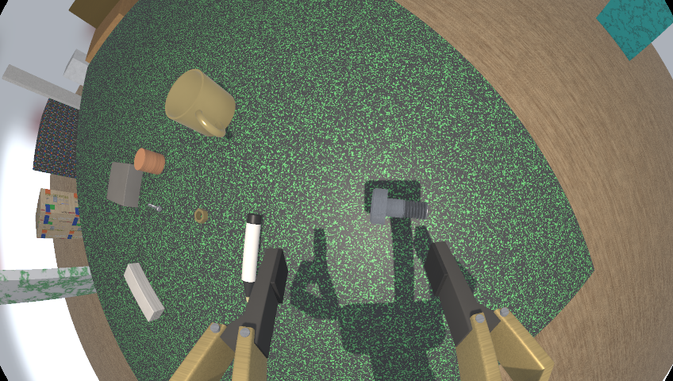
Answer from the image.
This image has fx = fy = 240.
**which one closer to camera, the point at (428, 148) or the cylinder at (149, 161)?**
It's the point at (428, 148).

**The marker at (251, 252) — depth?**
It's about 10.7 inches away.

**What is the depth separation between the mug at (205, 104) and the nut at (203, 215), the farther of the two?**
My estimate is 1.6 inches.

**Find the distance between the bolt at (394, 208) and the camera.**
That's 9.3 inches.

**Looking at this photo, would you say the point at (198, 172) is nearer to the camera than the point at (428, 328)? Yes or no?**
No

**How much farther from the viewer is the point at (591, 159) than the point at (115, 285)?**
I'd say 15.1 inches.

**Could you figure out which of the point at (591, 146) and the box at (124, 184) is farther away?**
I think the point at (591, 146).

